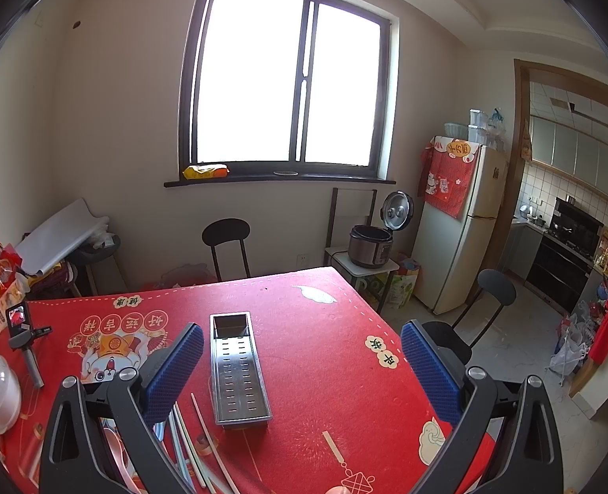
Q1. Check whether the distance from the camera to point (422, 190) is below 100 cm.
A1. no

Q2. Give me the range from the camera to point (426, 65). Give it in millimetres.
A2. 1398 mm

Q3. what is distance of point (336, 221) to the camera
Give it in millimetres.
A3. 1707 mm

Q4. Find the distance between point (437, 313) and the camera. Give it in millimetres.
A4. 1765 mm

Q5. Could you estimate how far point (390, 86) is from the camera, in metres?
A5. 1.482 m

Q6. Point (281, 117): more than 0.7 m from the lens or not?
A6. yes

